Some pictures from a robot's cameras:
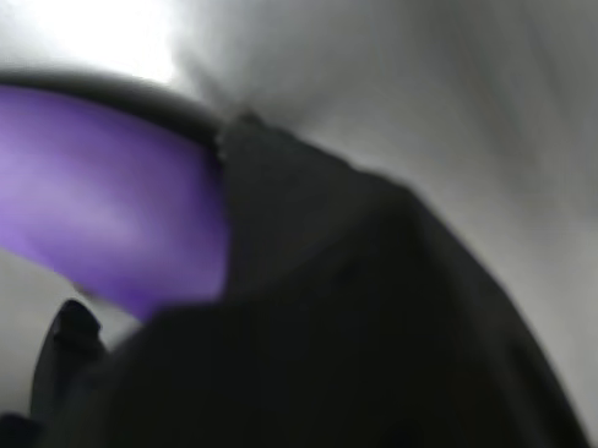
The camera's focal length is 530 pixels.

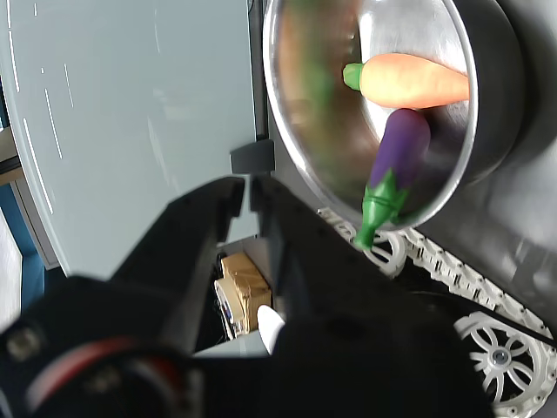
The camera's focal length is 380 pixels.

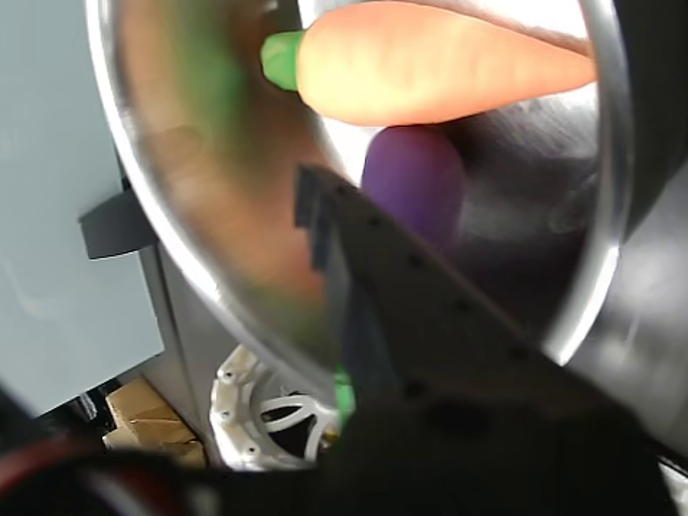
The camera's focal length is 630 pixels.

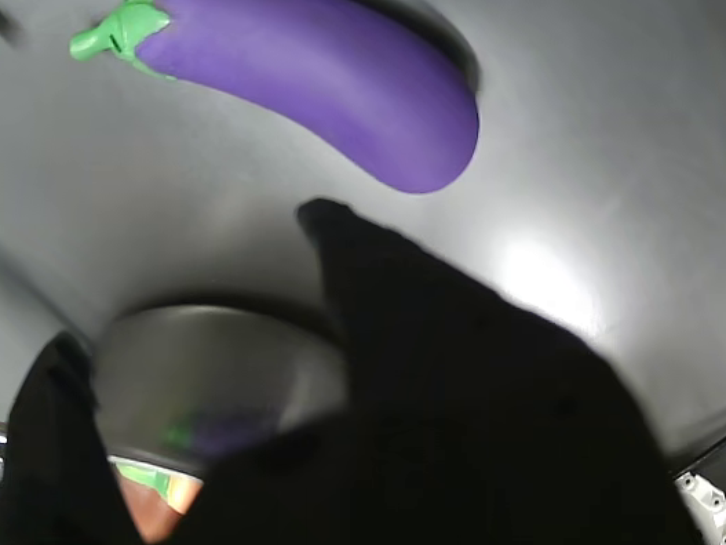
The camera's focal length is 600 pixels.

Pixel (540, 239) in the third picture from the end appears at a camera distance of 22 centimeters.
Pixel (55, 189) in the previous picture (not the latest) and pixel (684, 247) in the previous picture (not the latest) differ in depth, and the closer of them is pixel (684, 247) in the previous picture (not the latest).
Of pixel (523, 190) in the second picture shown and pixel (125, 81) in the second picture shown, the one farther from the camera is pixel (125, 81) in the second picture shown.
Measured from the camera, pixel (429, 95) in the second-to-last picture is 21 centimeters away.
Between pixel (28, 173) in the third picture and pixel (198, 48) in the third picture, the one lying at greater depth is pixel (28, 173) in the third picture.
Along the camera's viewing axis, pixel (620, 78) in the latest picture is 18 centimeters out.
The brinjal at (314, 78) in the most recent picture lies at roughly 16 centimeters from the camera.
